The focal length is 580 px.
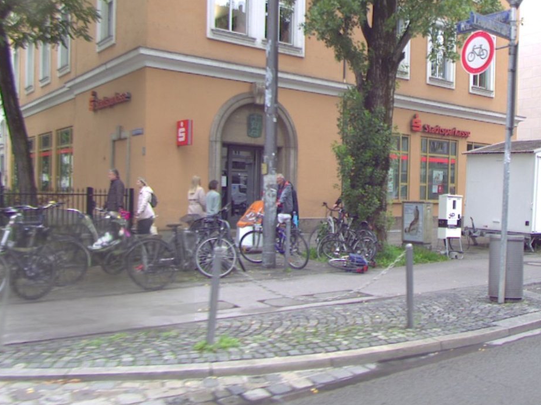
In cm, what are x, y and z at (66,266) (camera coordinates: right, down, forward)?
(-185, 57, 564)

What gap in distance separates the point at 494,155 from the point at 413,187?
20.1 ft

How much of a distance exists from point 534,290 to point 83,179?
16029 millimetres

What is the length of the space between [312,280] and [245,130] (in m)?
8.96

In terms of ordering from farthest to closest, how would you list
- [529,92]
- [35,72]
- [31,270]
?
[529,92], [35,72], [31,270]

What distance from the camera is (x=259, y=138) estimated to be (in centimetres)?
1785

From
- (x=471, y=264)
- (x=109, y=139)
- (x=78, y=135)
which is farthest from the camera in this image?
(x=78, y=135)

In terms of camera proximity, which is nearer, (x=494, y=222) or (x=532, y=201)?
(x=532, y=201)

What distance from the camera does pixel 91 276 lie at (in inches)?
227

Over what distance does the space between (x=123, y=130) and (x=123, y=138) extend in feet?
1.01

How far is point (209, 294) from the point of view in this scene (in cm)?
817

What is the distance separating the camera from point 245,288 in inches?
341

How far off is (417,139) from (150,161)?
34.5 ft

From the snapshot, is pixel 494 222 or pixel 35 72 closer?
pixel 494 222

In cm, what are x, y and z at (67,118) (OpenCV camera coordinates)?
(-754, -303, 2302)

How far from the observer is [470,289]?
857cm

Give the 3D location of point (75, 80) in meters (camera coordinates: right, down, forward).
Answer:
(-6.46, -3.96, 20.55)

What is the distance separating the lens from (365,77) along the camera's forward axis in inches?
489

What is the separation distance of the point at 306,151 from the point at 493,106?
10.4 metres

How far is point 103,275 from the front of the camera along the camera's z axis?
5.81 metres

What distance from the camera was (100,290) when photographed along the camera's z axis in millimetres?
5728

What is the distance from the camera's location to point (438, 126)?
22106mm
